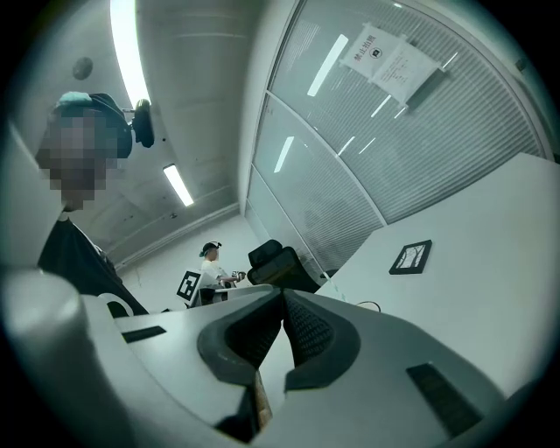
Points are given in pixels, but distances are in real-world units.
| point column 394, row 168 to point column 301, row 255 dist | 1712 mm. |
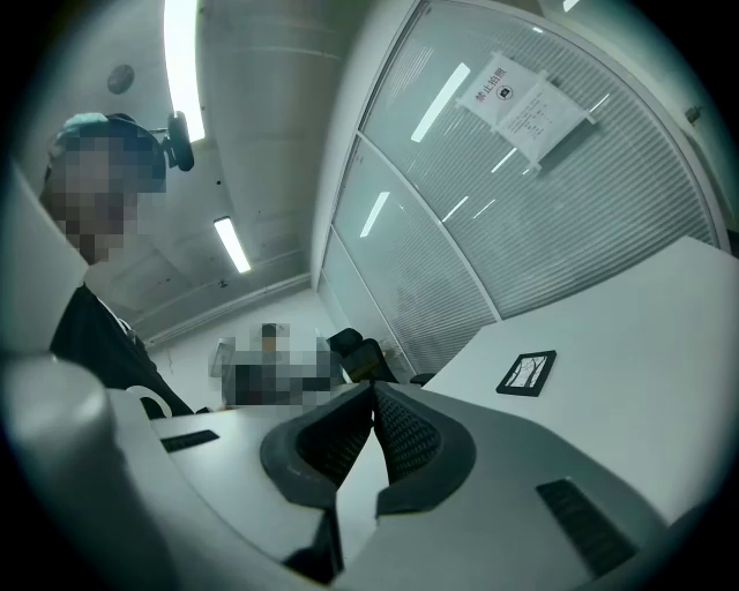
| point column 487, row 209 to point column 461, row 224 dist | 163 mm. |
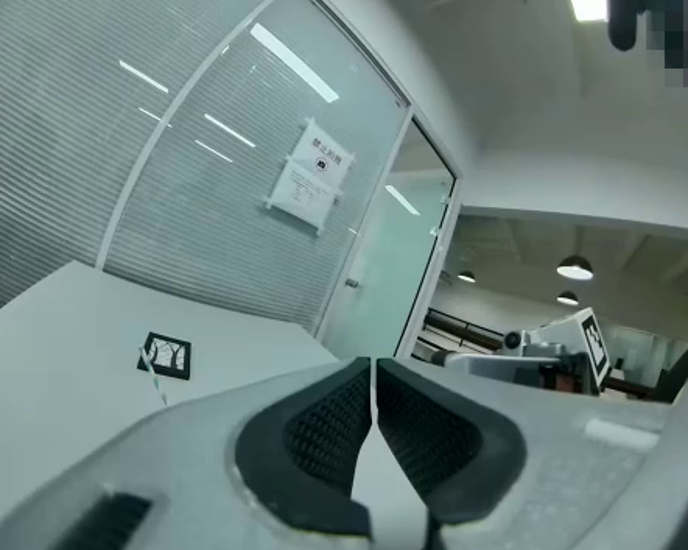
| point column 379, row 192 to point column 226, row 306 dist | 1085 mm. |
